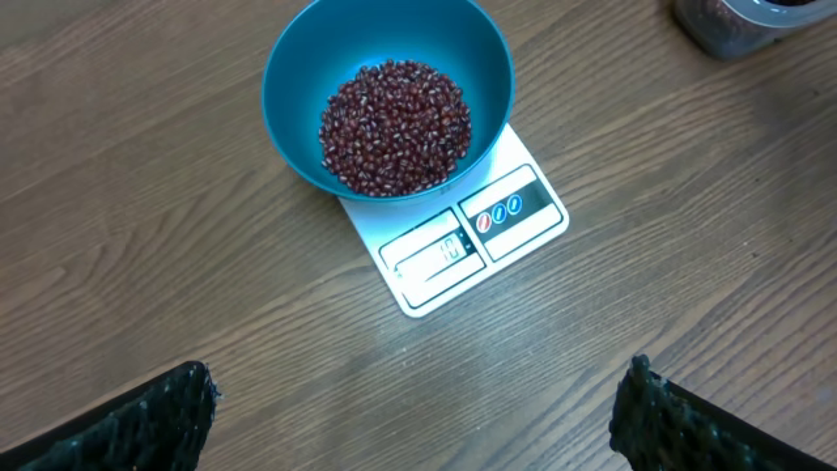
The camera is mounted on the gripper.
The lateral move that lines the hand up with the bowl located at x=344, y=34 is two inches to the left.
To bring the tool in line with the white scale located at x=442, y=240, nudge it right.
The forward offset of the white scale from the gripper's fingertips along the tool axis is nine inches.
In the wrist camera frame, the gripper points at the bowl by going up.
The gripper's remaining advance to be level with the bowl is eleven inches.
